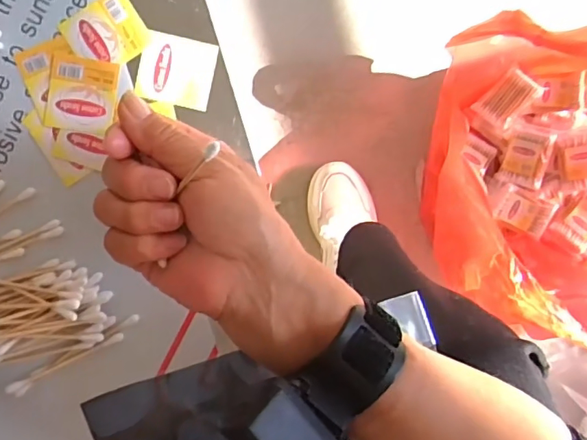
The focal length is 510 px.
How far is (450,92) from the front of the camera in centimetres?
68.0

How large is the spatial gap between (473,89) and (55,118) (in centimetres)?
58.0

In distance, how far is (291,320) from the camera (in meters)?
0.237

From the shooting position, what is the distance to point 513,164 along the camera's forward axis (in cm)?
69.6

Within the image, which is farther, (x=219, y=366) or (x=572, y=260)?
(x=572, y=260)

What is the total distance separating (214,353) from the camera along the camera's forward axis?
0.310 metres

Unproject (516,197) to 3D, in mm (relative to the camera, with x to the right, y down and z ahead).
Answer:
(296, -30, 682)

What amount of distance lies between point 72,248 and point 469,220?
50.2 cm

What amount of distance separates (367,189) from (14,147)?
0.536 metres

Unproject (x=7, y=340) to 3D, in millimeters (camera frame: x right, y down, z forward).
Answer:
(-165, 70, 287)

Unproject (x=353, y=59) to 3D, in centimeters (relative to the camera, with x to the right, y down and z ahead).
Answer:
(8.9, -24.0, 75.7)

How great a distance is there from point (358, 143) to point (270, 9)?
239 millimetres

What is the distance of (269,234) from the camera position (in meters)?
0.234

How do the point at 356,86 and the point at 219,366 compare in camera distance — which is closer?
the point at 219,366

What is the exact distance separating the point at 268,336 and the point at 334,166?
20.18 inches

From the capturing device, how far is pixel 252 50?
29.79 inches

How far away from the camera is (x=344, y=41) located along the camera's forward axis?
2.475ft

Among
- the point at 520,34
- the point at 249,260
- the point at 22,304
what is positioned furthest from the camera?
the point at 520,34

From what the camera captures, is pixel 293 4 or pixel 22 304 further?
pixel 293 4

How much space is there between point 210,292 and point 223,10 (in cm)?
62.1

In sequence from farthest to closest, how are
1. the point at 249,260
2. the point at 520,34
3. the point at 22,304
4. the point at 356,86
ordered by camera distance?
the point at 356,86 → the point at 520,34 → the point at 22,304 → the point at 249,260

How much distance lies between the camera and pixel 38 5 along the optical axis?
0.292 m

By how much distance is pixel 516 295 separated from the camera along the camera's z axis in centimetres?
55.9
